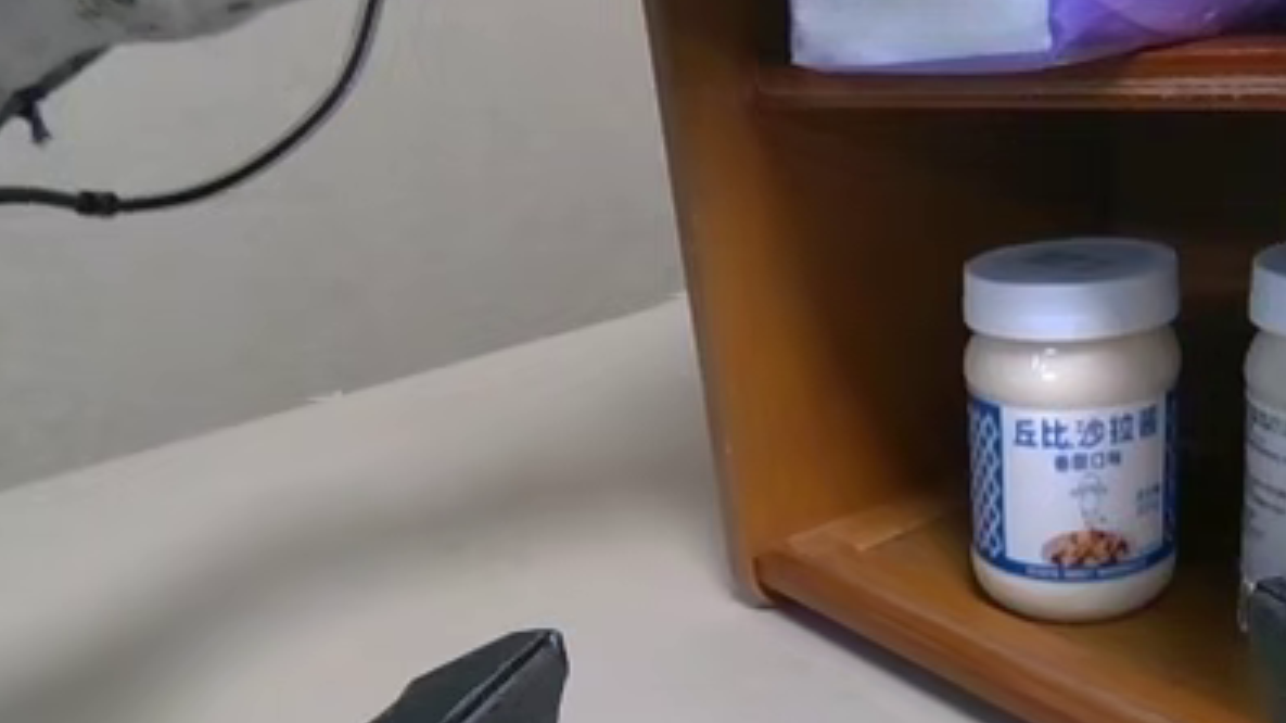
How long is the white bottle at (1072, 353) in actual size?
98 millimeters
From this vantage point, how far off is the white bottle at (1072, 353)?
313 millimeters
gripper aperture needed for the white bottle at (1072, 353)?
50 millimeters
